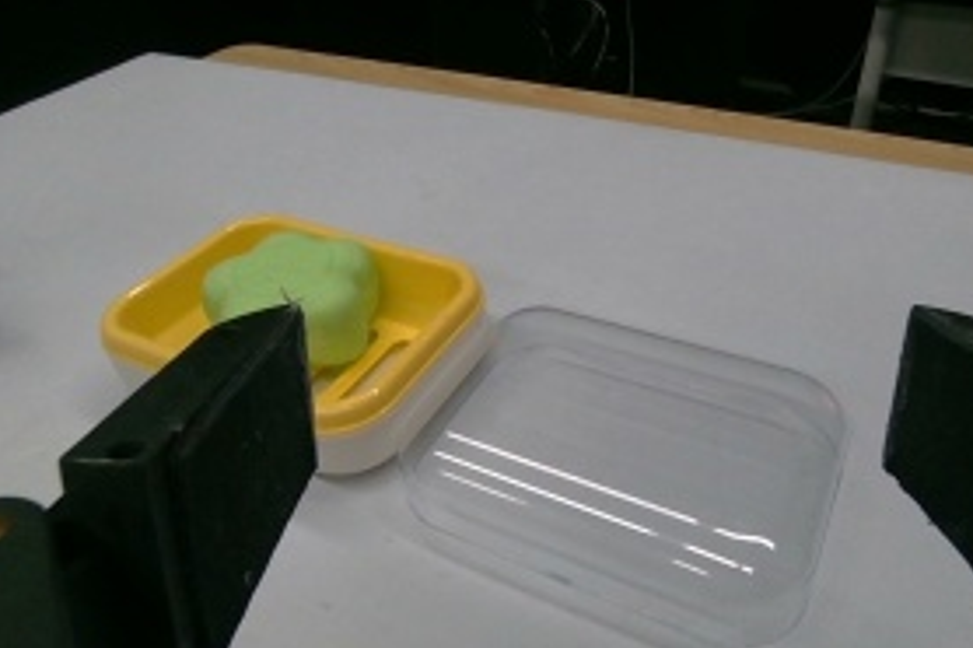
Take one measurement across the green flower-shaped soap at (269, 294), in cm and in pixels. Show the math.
Real size: about 6.1 cm
Edge pixels: (204, 286), (374, 309)
Apparent size = sqrt((374 - 204)^2 + (309 - 286)^2) = 172 px
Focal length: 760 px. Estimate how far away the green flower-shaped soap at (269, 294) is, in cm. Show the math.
Distance from the camera = focal length * real size / apparent size = 760 * 6.1 / 172 = 27.0 cm
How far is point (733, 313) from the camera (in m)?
0.315
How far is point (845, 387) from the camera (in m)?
0.278
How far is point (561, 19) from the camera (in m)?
1.683
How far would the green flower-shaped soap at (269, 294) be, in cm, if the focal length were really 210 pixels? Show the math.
Distance from the camera = focal length * real size / apparent size = 210 * 6.1 / 172 = 7.4 cm
